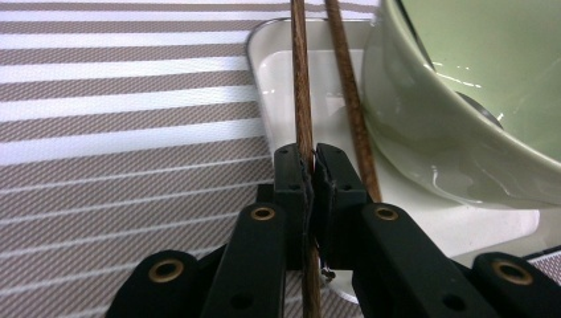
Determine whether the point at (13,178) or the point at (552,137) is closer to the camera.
The point at (13,178)

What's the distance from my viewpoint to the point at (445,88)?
8.1 cm

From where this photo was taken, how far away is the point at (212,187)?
12.5 cm

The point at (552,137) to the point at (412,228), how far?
12.4 cm

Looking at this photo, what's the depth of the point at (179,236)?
11.0 cm

